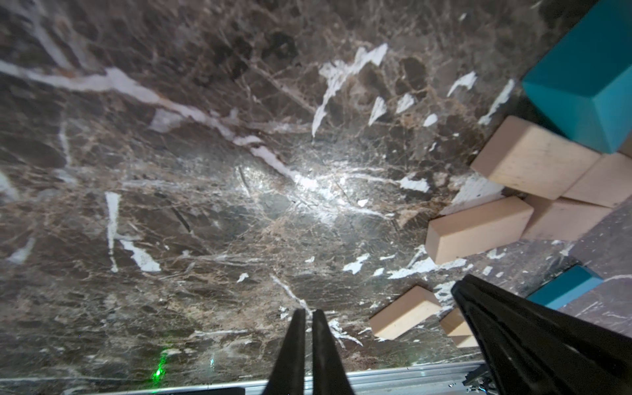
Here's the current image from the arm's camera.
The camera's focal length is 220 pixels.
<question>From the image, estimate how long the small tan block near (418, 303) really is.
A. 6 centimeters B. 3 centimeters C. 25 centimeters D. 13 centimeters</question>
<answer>A.</answer>
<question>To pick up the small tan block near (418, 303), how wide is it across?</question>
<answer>3 centimeters</answer>
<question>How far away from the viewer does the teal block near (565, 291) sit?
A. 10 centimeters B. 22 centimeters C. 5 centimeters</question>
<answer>B.</answer>
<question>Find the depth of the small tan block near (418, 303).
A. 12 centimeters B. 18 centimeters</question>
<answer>B.</answer>
